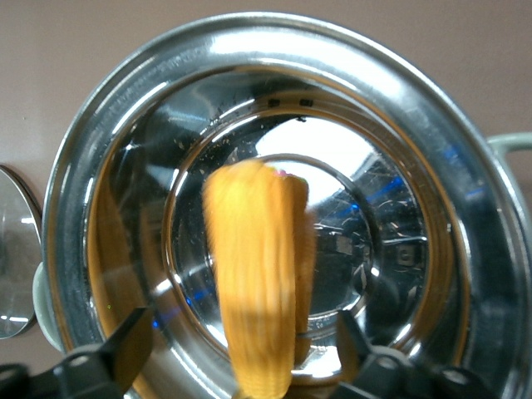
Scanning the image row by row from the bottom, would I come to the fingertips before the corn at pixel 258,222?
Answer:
Yes.
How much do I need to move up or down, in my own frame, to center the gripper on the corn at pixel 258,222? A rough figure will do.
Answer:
The corn at pixel 258,222 is 5 centimetres up.
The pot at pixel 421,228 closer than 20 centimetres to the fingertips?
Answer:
Yes.
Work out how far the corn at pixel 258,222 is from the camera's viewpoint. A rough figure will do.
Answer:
Roughly 17 centimetres.
